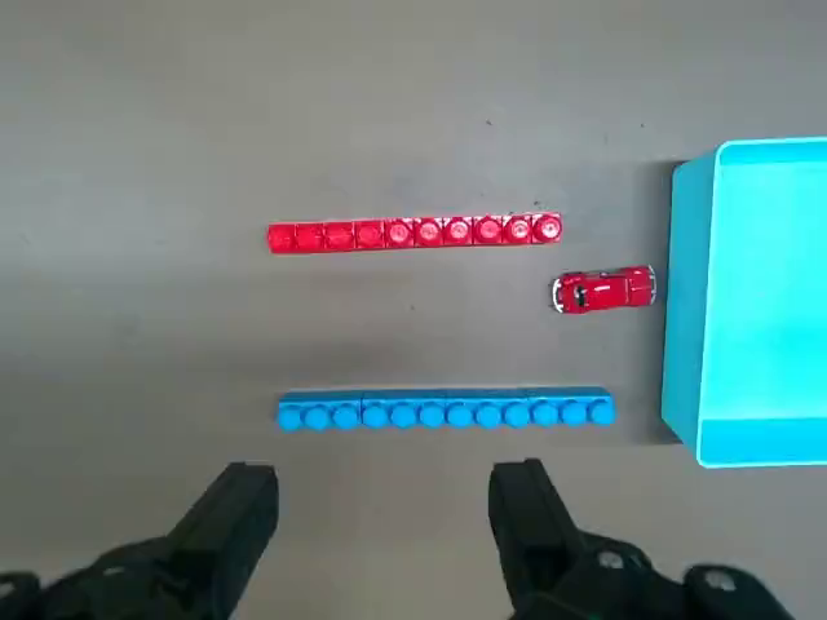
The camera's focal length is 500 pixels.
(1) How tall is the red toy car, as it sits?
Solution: approximately 3.9 cm
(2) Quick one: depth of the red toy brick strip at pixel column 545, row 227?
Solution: approximately 50.9 cm
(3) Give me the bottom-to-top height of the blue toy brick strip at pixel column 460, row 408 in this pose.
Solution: approximately 5.5 cm
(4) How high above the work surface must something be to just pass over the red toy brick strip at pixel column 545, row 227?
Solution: approximately 5.4 cm
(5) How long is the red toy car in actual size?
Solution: approximately 11.1 cm
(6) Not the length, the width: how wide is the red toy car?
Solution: approximately 4.1 cm
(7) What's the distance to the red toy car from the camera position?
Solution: approximately 54.1 cm
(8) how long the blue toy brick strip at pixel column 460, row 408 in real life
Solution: approximately 36.9 cm
